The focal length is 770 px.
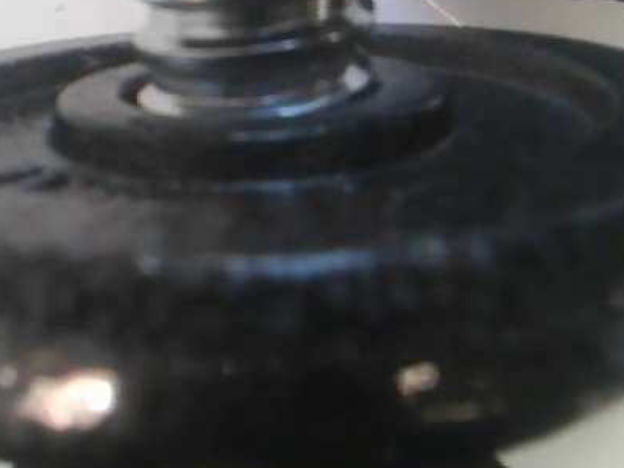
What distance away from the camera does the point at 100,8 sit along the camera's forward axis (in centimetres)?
15.8

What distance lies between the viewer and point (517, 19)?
187 millimetres

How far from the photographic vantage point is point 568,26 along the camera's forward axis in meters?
0.190

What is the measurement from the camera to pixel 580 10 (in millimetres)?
190

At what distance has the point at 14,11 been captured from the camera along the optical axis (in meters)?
0.155
